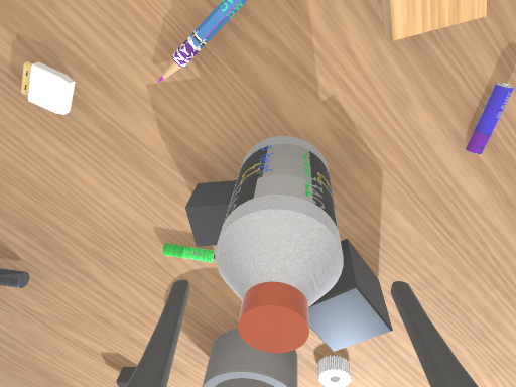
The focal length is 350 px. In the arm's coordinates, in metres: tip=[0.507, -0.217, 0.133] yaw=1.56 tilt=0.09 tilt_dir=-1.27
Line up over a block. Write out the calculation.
Block: pixel (351, 305)
Going straight down, the gripper lands at: (293, 129)
Gap right in the image: about 0.047 m
Gap up in the image: about -0.110 m
Image right, in the arm's axes = (cos(yaw), sin(yaw)) = (cos(1.56), sin(1.56)) = (0.011, 1.000)
Image up, in the arm's axes = (-sin(yaw), cos(yaw)) = (-1.000, 0.011)
Move = gap right * image right + gap up * image up = 0.047 * (0.011, 1.000) + (-0.110) * (-1.000, 0.011) = (0.111, 0.046) m
New position = tip + move = (0.507, -0.217) + (0.111, 0.046) = (0.618, -0.171) m
Length of the move = sqrt(0.111^2 + 0.046^2) = 0.120 m
Lined up already (within 0.02 m)? 0.120 >= 0.02, so no
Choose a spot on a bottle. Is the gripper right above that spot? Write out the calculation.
Bottle: pixel (280, 242)
Going straight down, the gripper lands at: (293, 129)
Gap right in the image: about -0.005 m
Gap up in the image: about -0.014 m
Image right, in the arm's axes = (cos(yaw), sin(yaw)) = (cos(1.56), sin(1.56)) = (0.011, 1.000)
Image up, in the arm's axes = (-sin(yaw), cos(yaw)) = (-1.000, 0.011)
Move = gap right * image right + gap up * image up = -0.005 * (0.011, 1.000) + (-0.014) * (-1.000, 0.011) = (0.014, -0.005) m
New position = tip + move = (0.507, -0.217) + (0.014, -0.005) = (0.521, -0.222) m
Length of the move = sqrt(0.014^2 + (-0.005)^2) = 0.015 m
Lined up (within 0.02 m)? 0.015 < 0.02, so yes
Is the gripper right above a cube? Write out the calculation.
Cube: pixel (209, 211)
Going straight down, the gripper lands at: (293, 129)
Gap right in the image: about -0.056 m
Gap up in the image: about -0.050 m
Image right, in the arm's axes = (cos(yaw), sin(yaw)) = (cos(1.56), sin(1.56)) = (0.011, 1.000)
Image up, in the arm's axes = (-sin(yaw), cos(yaw)) = (-1.000, 0.011)
Move = gap right * image right + gap up * image up = -0.056 * (0.011, 1.000) + (-0.050) * (-1.000, 0.011) = (0.049, -0.057) m
New position = tip + move = (0.507, -0.217) + (0.049, -0.057) = (0.556, -0.274) m
Length of the move = sqrt(0.049^2 + (-0.057)^2) = 0.075 m
Lined up (within 0.02 m)? 0.075 >= 0.02, so no
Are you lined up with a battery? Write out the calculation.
Battery: pixel (489, 117)
Going straight down, the gripper lands at: (293, 129)
Gap right in the image: about 0.121 m
Gap up in the image: about 0.016 m
Image right, in the arm's axes = (cos(yaw), sin(yaw)) = (cos(1.56), sin(1.56)) = (0.011, 1.000)
Image up, in the arm's axes = (-sin(yaw), cos(yaw)) = (-1.000, 0.011)
Move = gap right * image right + gap up * image up = 0.121 * (0.011, 1.000) + 0.016 * (-1.000, 0.011) = (-0.015, 0.121) m
New position = tip + move = (0.507, -0.217) + (-0.015, 0.121) = (0.492, -0.096) m
Length of the move = sqrt((-0.015)^2 + 0.121^2) = 0.122 m
Lined up (within 0.02 m)? 0.122 >= 0.02, so no
